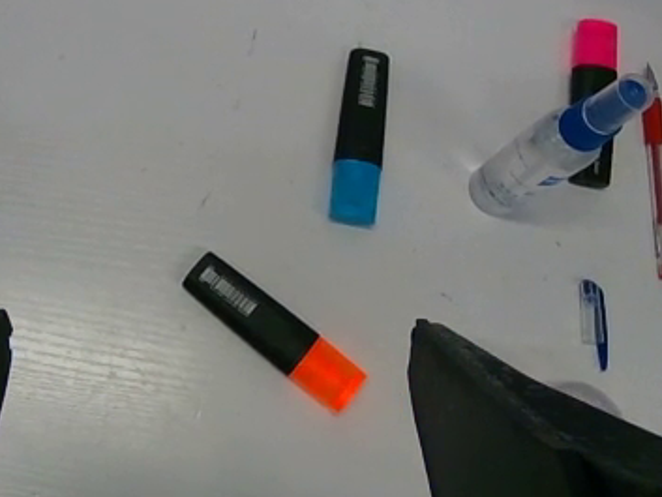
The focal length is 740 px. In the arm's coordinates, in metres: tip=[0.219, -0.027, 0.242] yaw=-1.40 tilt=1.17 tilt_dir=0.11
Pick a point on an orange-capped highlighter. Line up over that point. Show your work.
Orange-capped highlighter: pixel (282, 338)
Going straight down, the gripper lands at: (157, 409)
Offset right in the picture: about 0.061 m
Offset up in the picture: about 0.035 m
Picture right, in the arm's axes = (cos(yaw), sin(yaw)) = (cos(-1.40), sin(-1.40)) = (0.170, -0.985)
Picture up, in the arm's axes = (-sin(yaw), cos(yaw)) = (0.985, 0.170)
Move = offset right * picture right + offset up * picture up = 0.061 * (0.170, -0.985) + 0.035 * (0.985, 0.170) = (0.045, -0.054) m
Goal = tip + move = (0.219, -0.027) + (0.045, -0.054) = (0.264, -0.081) m
Length of the move = sqrt(0.045^2 + (-0.054)^2) = 0.070 m
Lined up to begin with (within 0.02 m)? 0.070 >= 0.02, so no
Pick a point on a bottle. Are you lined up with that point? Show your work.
Bottle: pixel (569, 135)
Going straight down, the gripper lands at: (157, 409)
Offset right in the picture: about 0.178 m
Offset up in the picture: about 0.118 m
Picture right, in the arm's axes = (cos(yaw), sin(yaw)) = (cos(-1.40), sin(-1.40)) = (0.170, -0.985)
Picture up, in the arm's axes = (-sin(yaw), cos(yaw)) = (0.985, 0.170)
Move = offset right * picture right + offset up * picture up = 0.178 * (0.170, -0.985) + 0.118 * (0.985, 0.170) = (0.146, -0.155) m
Goal = tip + move = (0.219, -0.027) + (0.146, -0.155) = (0.365, -0.182) m
Length of the move = sqrt(0.146^2 + (-0.155)^2) = 0.213 m
Lined up (within 0.02 m)? 0.213 >= 0.02, so no
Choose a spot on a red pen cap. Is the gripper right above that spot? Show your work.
Red pen cap: pixel (595, 42)
Going straight down, the gripper lands at: (157, 409)
Offset right in the picture: about 0.255 m
Offset up in the picture: about 0.219 m
Picture right, in the arm's axes = (cos(yaw), sin(yaw)) = (cos(-1.40), sin(-1.40)) = (0.170, -0.985)
Picture up, in the arm's axes = (-sin(yaw), cos(yaw)) = (0.985, 0.170)
Move = offset right * picture right + offset up * picture up = 0.255 * (0.170, -0.985) + 0.219 * (0.985, 0.170) = (0.259, -0.214) m
Goal = tip + move = (0.219, -0.027) + (0.259, -0.214) = (0.478, -0.241) m
Length of the move = sqrt(0.259^2 + (-0.214)^2) = 0.336 m
Lined up (within 0.02 m)? 0.336 >= 0.02, so no
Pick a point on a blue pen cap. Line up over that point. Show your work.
Blue pen cap: pixel (357, 179)
Going straight down, the gripper lands at: (157, 409)
Offset right in the picture: about 0.103 m
Offset up in the picture: about 0.122 m
Picture right, in the arm's axes = (cos(yaw), sin(yaw)) = (cos(-1.40), sin(-1.40)) = (0.170, -0.985)
Picture up, in the arm's axes = (-sin(yaw), cos(yaw)) = (0.985, 0.170)
Move = offset right * picture right + offset up * picture up = 0.103 * (0.170, -0.985) + 0.122 * (0.985, 0.170) = (0.138, -0.081) m
Goal = tip + move = (0.219, -0.027) + (0.138, -0.081) = (0.357, -0.108) m
Length of the move = sqrt(0.138^2 + (-0.081)^2) = 0.160 m
Lined up to begin with (within 0.02 m)? 0.160 >= 0.02, so no
